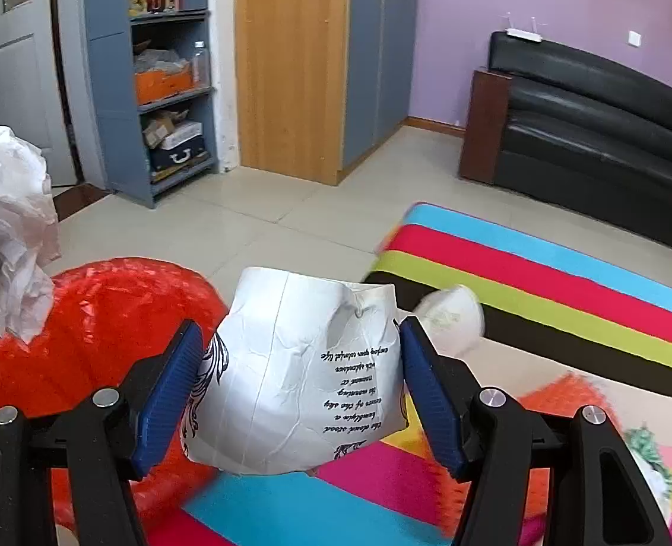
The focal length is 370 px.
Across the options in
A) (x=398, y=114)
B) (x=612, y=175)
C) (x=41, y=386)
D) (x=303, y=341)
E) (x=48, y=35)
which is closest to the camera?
(x=303, y=341)

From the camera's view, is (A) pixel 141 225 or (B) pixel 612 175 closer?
(A) pixel 141 225

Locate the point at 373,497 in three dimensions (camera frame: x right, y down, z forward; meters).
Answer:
(0.026, 0.140, 0.197)

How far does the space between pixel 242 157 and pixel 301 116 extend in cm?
39.5

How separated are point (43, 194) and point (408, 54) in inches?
91.03

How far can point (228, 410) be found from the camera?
0.095 metres

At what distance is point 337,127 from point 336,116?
46 millimetres

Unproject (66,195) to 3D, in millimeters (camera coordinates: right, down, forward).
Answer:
(-1247, -332, 1336)

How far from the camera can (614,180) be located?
1297 mm

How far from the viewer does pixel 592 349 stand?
29.4 centimetres

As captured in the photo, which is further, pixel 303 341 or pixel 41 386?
pixel 41 386

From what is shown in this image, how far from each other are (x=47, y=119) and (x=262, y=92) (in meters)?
1.046

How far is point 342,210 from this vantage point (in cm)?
134.7

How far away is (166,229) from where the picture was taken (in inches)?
46.15

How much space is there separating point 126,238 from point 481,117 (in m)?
1.539

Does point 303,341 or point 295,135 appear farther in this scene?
point 295,135

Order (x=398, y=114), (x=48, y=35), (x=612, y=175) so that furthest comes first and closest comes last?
(x=398, y=114) → (x=612, y=175) → (x=48, y=35)

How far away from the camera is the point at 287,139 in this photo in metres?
1.467

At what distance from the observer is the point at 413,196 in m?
1.487

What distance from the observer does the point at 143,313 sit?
1.168ft

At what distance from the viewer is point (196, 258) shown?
1.061 metres

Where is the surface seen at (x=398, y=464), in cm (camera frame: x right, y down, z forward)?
(4.3, 12.6, 21.6)

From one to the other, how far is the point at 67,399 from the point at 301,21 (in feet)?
4.526
